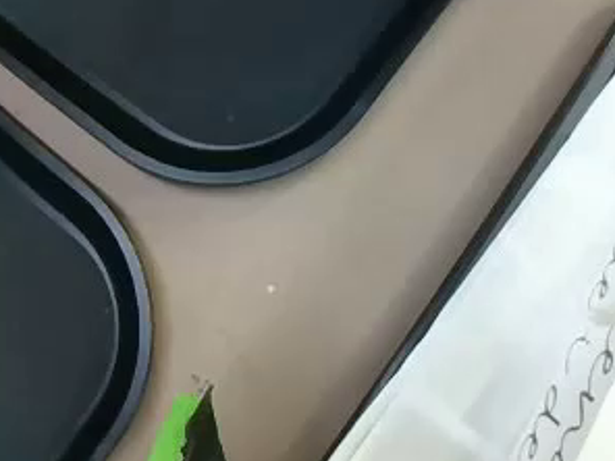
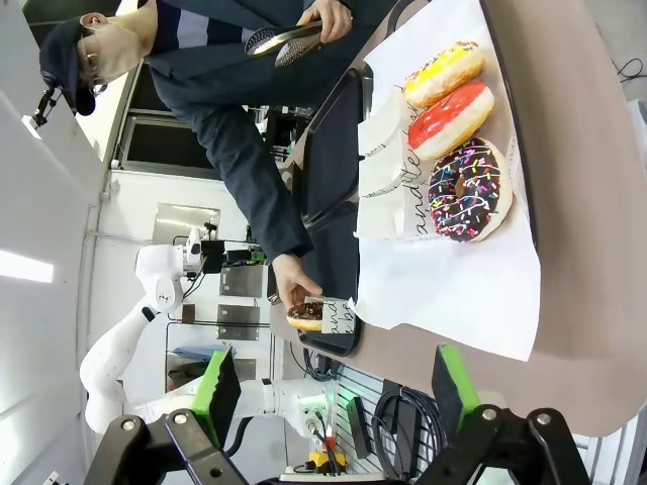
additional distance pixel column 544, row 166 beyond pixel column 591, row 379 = 6.6 cm
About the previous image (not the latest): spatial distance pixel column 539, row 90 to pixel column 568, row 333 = 9.4 cm
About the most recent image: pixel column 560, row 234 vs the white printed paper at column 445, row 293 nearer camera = pixel column 560, row 234
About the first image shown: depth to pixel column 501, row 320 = 23.4 cm
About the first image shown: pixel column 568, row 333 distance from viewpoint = 23.3 cm
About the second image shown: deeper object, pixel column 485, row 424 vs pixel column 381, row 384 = pixel column 381, row 384
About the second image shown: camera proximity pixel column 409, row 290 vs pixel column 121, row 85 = pixel column 409, row 290
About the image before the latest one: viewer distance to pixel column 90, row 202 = 26.0 cm
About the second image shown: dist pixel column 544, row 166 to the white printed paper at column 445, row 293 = 16.9 cm
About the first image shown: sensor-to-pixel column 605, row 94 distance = 24.2 cm
